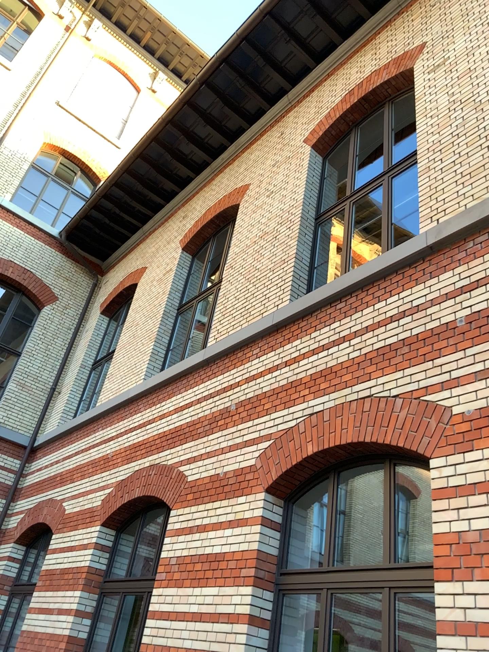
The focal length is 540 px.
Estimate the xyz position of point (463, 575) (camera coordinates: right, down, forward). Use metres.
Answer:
(1.27, 1.48, 3.13)

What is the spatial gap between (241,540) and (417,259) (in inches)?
116

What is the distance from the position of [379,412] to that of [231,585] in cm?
208

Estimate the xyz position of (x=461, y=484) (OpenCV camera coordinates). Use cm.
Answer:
(137, 104, 341)

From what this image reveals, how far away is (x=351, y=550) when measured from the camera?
4.30m

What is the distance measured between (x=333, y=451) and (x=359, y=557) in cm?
84

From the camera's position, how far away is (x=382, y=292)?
493cm

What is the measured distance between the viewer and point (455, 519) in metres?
3.35

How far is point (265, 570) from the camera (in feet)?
14.8

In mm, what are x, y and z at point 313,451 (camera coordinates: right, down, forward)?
(600, 1132, 4660)

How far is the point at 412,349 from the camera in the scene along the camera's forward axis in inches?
172

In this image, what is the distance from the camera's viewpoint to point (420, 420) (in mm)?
3953

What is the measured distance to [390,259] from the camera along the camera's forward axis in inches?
195

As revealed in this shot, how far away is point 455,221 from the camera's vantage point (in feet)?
14.7

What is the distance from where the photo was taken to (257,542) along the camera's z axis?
464 cm
